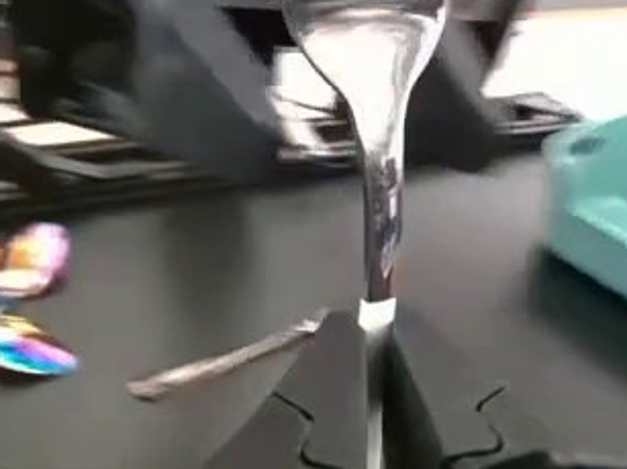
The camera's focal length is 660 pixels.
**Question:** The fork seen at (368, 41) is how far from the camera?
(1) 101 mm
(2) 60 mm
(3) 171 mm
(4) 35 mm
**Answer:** (1) 101 mm

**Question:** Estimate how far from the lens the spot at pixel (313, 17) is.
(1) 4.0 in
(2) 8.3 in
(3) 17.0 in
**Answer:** (1) 4.0 in

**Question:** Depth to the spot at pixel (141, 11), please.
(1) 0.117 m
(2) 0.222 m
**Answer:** (1) 0.117 m

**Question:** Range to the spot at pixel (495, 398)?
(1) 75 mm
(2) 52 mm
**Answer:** (1) 75 mm

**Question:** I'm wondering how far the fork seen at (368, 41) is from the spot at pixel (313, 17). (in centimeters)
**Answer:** 0.9 cm

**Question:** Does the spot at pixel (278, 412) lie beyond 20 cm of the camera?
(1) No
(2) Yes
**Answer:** (1) No

